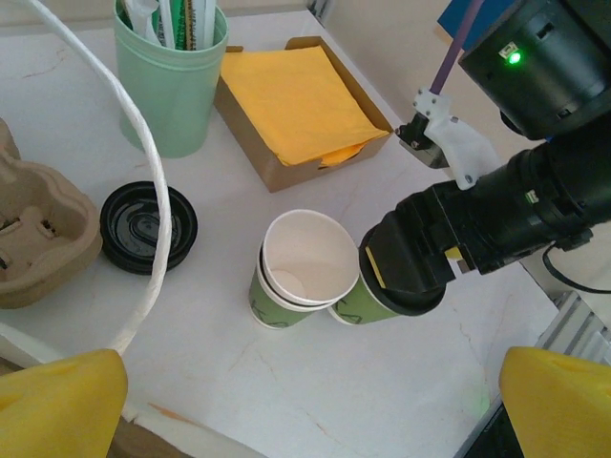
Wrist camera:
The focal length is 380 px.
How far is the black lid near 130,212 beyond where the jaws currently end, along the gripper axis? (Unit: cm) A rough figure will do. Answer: The black lid near 130,212: 27 centimeters.
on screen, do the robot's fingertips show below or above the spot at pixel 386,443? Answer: In the shot, the robot's fingertips are above the spot at pixel 386,443.
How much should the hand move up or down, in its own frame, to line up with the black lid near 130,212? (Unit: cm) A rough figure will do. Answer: Go 8 centimeters down.
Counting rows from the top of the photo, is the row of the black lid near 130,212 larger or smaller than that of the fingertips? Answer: The row number is smaller for the black lid near 130,212.
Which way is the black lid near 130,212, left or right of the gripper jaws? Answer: Left, I think.
